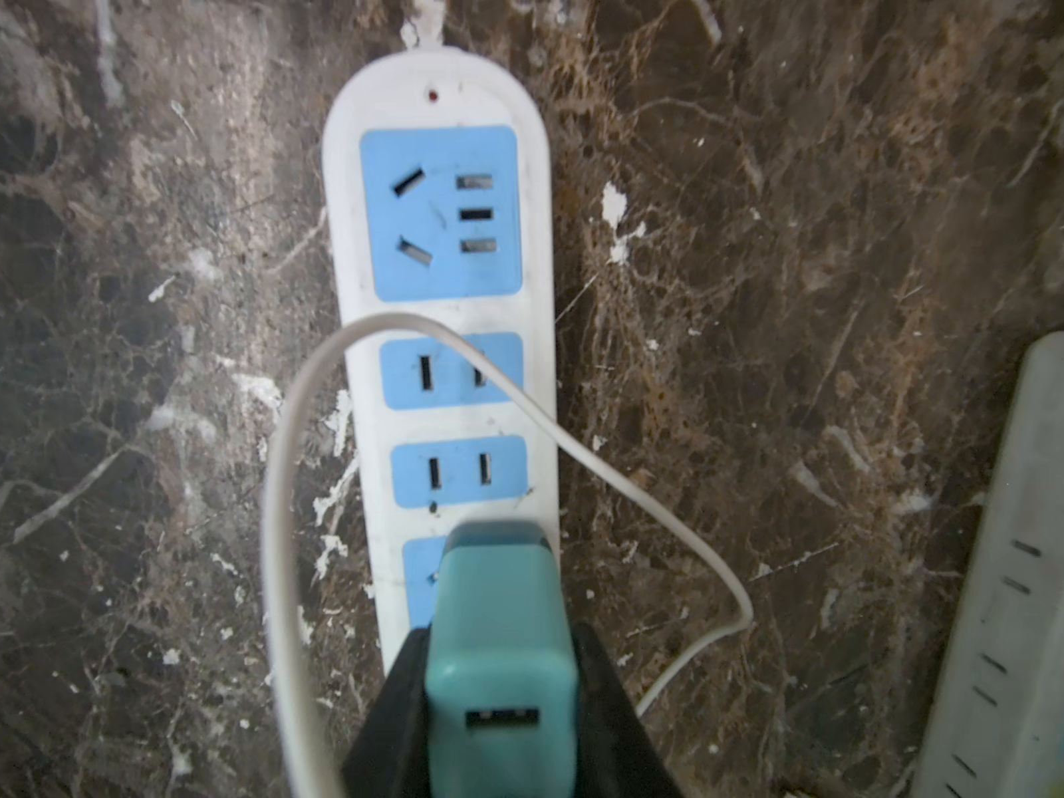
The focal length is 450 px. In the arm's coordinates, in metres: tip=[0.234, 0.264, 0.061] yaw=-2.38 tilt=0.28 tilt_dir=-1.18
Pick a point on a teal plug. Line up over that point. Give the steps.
Teal plug: pixel (500, 679)
Going straight down, the gripper lands at: (497, 650)
Error right in the picture ≈ -0.002 m
Error up in the picture ≈ 0.012 m (measured parallel to the ground, though from here the point appears below the landing spot)
Picture right, in the arm's axes = (cos(yaw), sin(yaw)) = (cos(-2.38), sin(-2.38)) = (-0.724, -0.690)
Picture up, in the arm's axes = (-sin(yaw), cos(yaw)) = (0.690, -0.724)
Move = error right × picture right + error up × picture up = -0.002 × (-0.724, -0.690) + 0.012 × (0.690, -0.724) = (0.010, -0.007) m
Target = tip + move = (0.234, 0.264) + (0.010, -0.007) = (0.244, 0.257) m
Distance to move = √(0.010² + (-0.007)²) = 0.012 m
Lined up before the move (within 0.02 m)? 0.012 < 0.02, so yes
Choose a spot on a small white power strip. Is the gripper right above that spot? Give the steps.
Small white power strip: pixel (433, 145)
Going straight down, the gripper lands at: (497, 650)
Error right in the picture ≈ -0.012 m
Error up in the picture ≈ 0.098 m
Picture right, in the arm's axes = (cos(yaw), sin(yaw)) = (cos(-2.38), sin(-2.38)) = (-0.724, -0.690)
Picture up, in the arm's axes = (-sin(yaw), cos(yaw)) = (0.690, -0.724)
Move = error right × picture right + error up × picture up = -0.012 × (-0.724, -0.690) + 0.098 × (0.690, -0.724) = (0.076, -0.063) m
Target = tip + move = (0.234, 0.264) + (0.076, -0.063) = (0.310, 0.201) m
Distance to move = √(0.076² + (-0.063)²) = 0.099 m
Lined up (within 0.02 m)? 0.099 ≥ 0.02, so no
